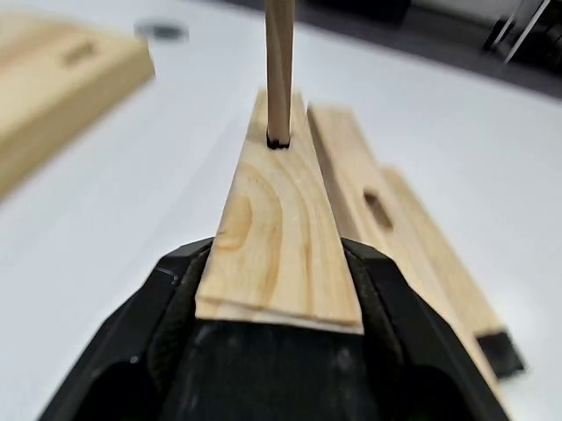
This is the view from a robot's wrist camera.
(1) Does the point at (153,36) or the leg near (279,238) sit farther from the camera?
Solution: The point at (153,36).
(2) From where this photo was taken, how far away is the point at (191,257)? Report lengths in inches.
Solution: Approx. 2.8 inches.
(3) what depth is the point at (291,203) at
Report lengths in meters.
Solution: Approx. 0.090 meters.
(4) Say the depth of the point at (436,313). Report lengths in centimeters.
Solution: Approx. 6.0 centimeters.
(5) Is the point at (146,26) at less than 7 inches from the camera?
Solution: No.
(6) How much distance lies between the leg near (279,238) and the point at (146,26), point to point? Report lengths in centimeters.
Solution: Approx. 37.7 centimeters.
